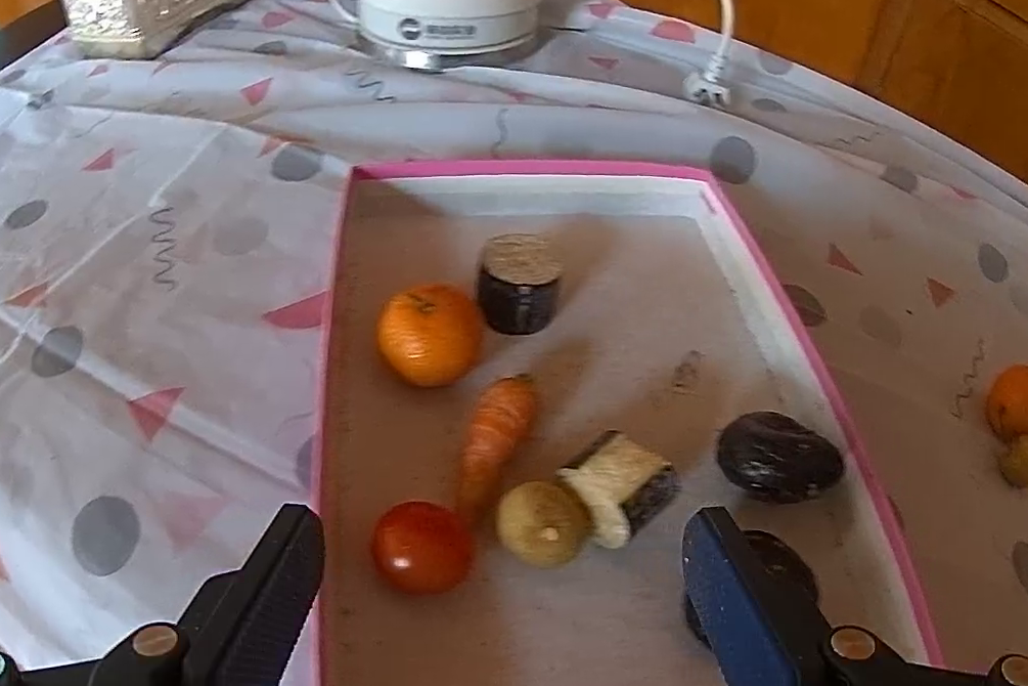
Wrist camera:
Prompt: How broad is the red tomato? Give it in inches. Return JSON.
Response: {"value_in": 1.2}

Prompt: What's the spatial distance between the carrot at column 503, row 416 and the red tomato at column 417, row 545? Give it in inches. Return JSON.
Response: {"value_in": 2.2}

